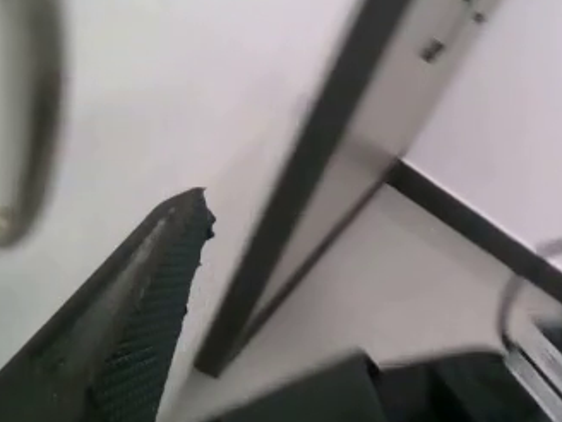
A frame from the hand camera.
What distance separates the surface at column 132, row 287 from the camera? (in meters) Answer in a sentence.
In this image, the depth of the surface at column 132, row 287 is roughly 0.108 m.
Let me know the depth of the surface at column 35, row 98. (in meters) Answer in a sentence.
The depth of the surface at column 35, row 98 is 0.234 m.
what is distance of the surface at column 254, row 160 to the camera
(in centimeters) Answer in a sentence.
From where the picture was taken, the surface at column 254, row 160 is about 45.8 cm away.
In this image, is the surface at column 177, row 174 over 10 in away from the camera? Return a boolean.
true
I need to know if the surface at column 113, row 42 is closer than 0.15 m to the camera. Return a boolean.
false
